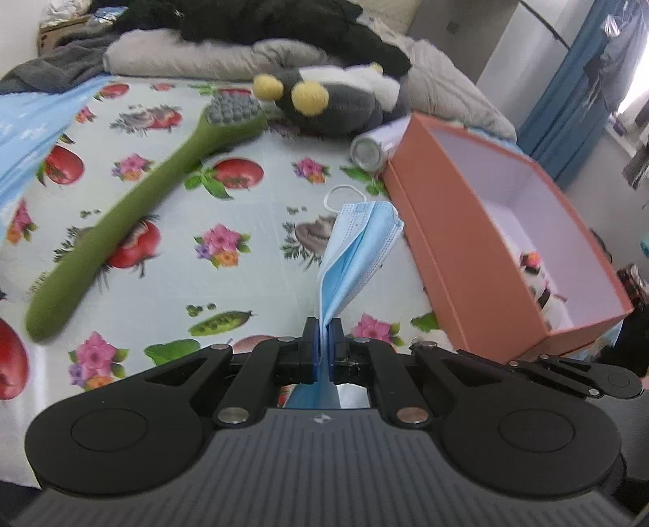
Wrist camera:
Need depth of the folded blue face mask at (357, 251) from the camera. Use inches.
7.2 in
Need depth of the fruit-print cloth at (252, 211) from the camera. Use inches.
13.8 in
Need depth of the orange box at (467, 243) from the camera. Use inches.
11.2 in
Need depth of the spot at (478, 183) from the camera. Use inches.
19.8 in
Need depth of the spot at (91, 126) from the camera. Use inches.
13.6 in
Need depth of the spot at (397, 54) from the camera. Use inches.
23.1 in
